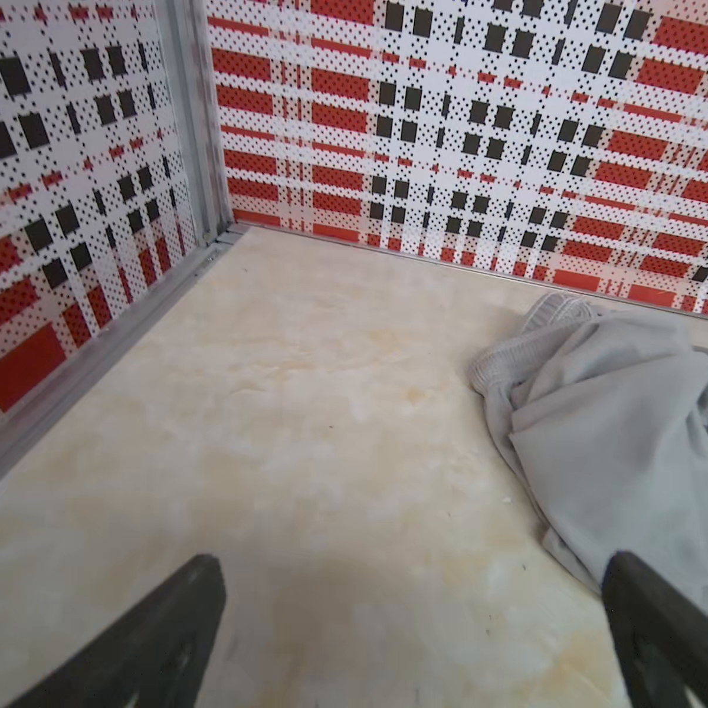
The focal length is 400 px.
How far away along the pointing direction is the large light grey soft garment at pixel <654, 438> from the gripper fingertips? (Unit: centimetres) Answer: 11cm
How much do the fingers need to go left or right to get in line with the large light grey soft garment at pixel <654, 438>? (Unit: centimetres) Answer: 13cm to the right
